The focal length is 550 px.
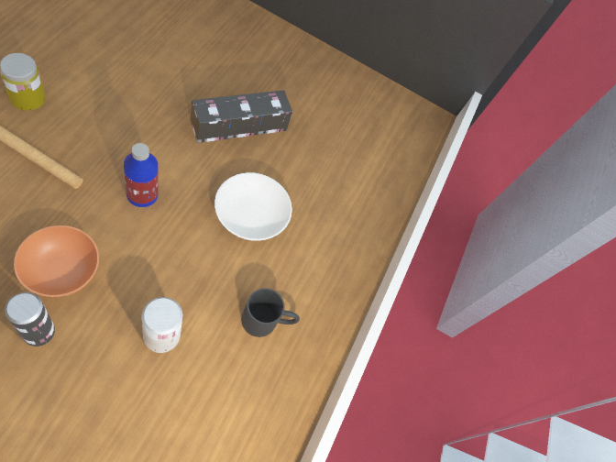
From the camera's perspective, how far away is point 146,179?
1.046 meters

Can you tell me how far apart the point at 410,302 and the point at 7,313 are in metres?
1.636

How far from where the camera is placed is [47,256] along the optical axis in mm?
1038

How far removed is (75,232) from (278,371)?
0.461 m

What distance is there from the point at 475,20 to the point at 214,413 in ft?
3.295

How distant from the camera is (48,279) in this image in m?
1.021

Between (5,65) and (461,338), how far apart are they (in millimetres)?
1812

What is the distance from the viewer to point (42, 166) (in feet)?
3.627

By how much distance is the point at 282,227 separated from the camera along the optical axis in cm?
114.9

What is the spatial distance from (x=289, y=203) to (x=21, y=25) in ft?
2.441

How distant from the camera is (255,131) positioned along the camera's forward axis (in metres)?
1.271

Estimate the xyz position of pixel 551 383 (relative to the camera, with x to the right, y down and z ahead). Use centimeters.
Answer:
(98.4, 61.7, 221.0)

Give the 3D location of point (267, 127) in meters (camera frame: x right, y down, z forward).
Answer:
(-0.094, -0.238, 1.274)

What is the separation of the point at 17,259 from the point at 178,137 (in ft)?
1.384

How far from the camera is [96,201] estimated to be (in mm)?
1117

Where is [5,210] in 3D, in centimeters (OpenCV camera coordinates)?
(-57.8, -3.9, 106.5)

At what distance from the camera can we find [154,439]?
37.18 inches

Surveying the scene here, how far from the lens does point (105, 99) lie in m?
1.232
